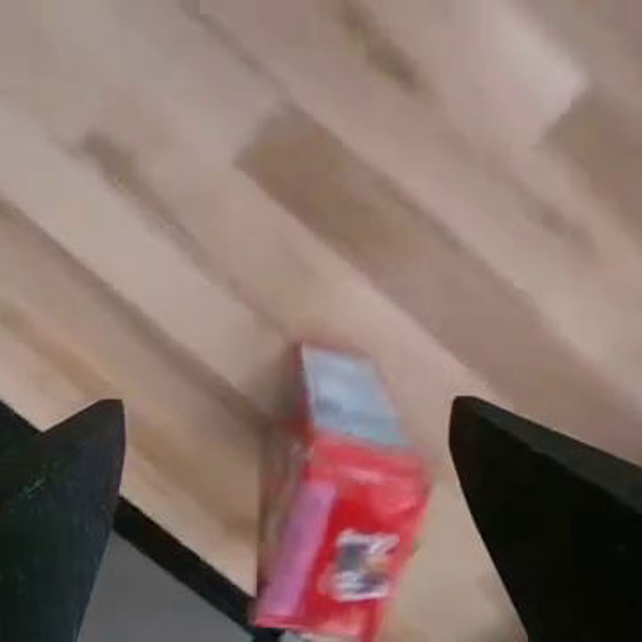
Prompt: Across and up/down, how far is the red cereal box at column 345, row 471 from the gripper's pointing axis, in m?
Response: It's 0.024 m to the right and 0.059 m down in the gripper's frame.

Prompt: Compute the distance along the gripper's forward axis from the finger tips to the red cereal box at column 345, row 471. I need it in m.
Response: About 0.068 m along the axis.

